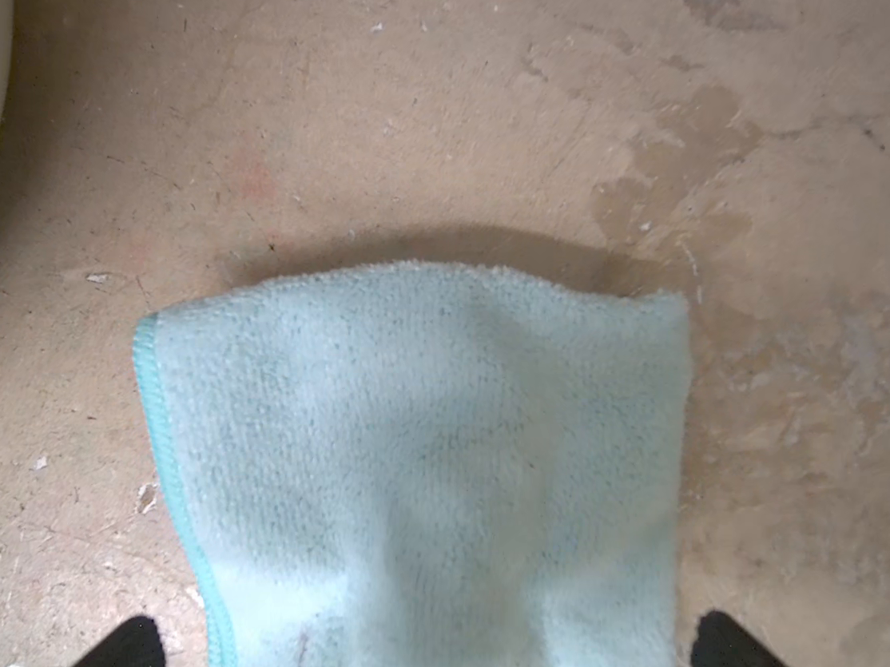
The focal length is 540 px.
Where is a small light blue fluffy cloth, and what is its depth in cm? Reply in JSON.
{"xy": [417, 429], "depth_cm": 14.0}
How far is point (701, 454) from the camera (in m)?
0.166
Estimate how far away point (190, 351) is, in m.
0.138
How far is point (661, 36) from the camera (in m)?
0.176
